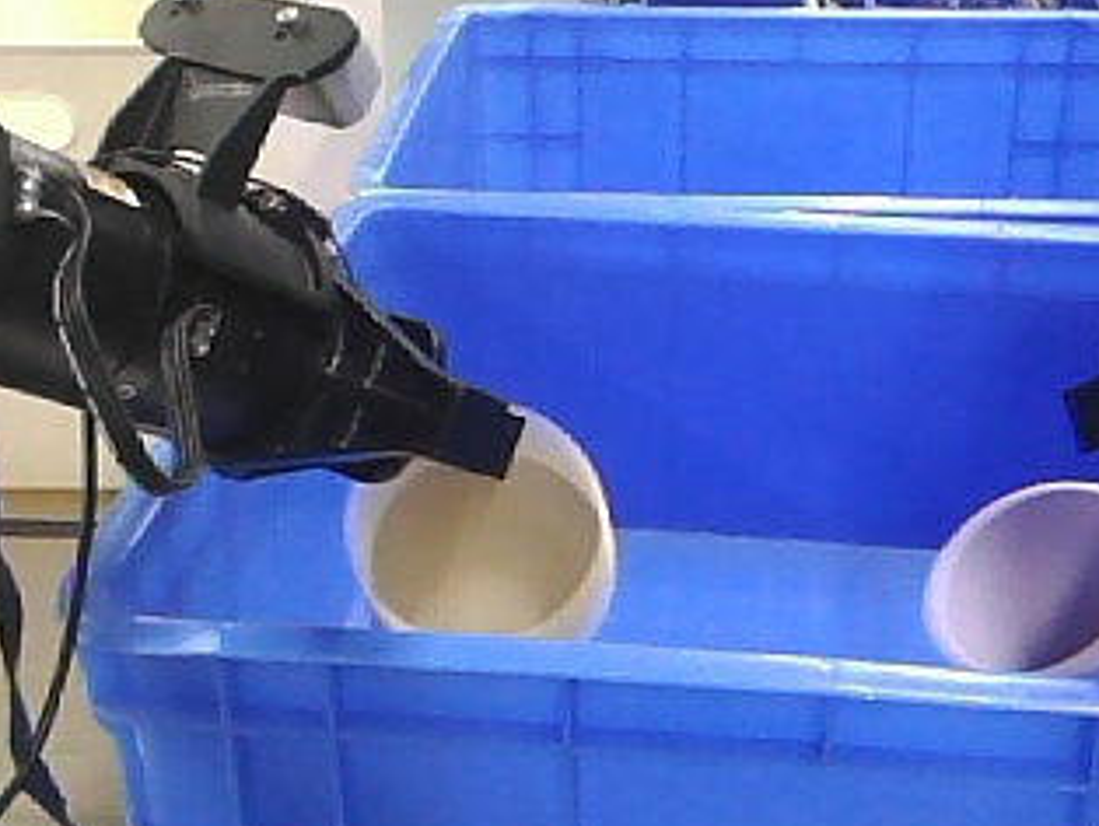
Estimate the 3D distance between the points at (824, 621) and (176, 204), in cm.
39.6
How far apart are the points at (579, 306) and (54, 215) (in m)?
0.381
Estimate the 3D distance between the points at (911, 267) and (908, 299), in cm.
1.4
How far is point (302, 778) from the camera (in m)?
0.486
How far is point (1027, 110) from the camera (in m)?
1.039
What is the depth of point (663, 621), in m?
0.743
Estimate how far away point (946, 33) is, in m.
1.020
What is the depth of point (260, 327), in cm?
43.3
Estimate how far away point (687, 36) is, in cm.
103.5
